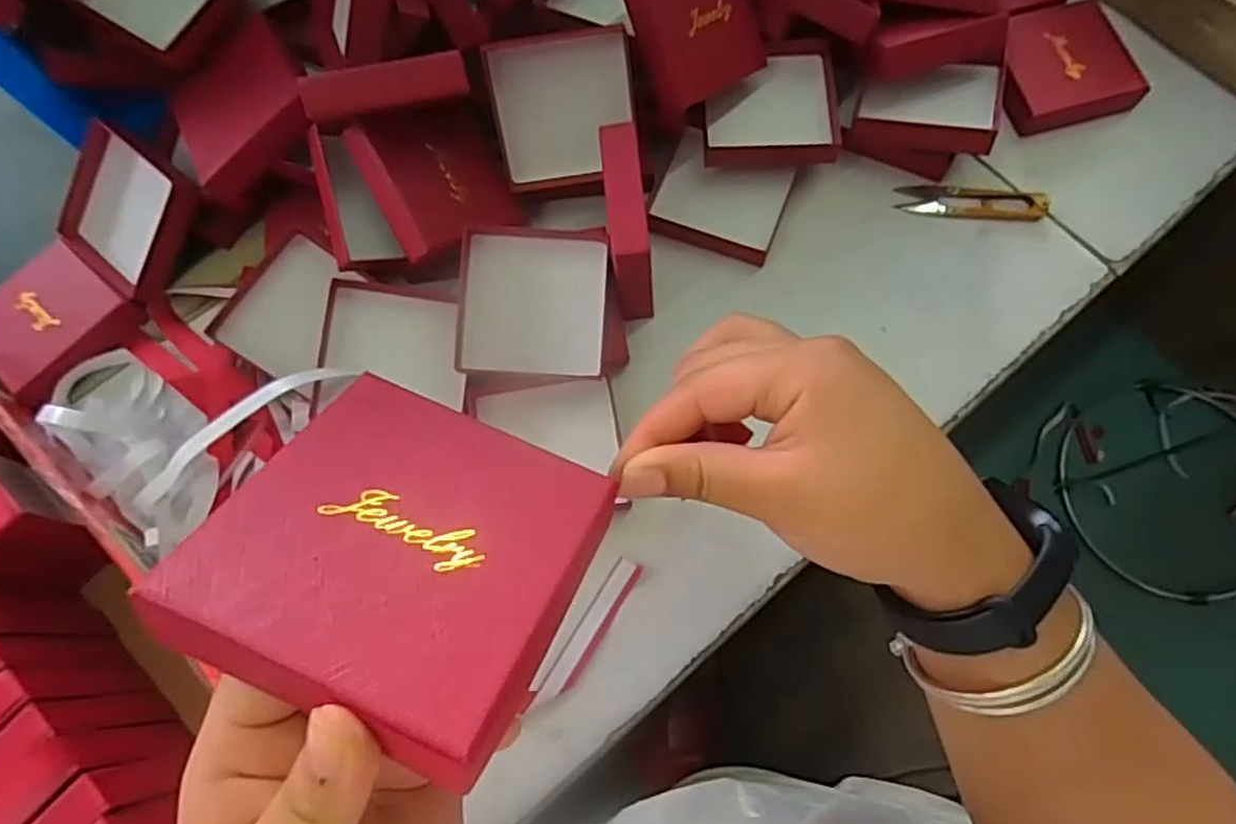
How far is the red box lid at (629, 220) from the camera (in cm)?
46.3
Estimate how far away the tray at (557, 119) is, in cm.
47.9
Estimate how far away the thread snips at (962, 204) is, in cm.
50.3
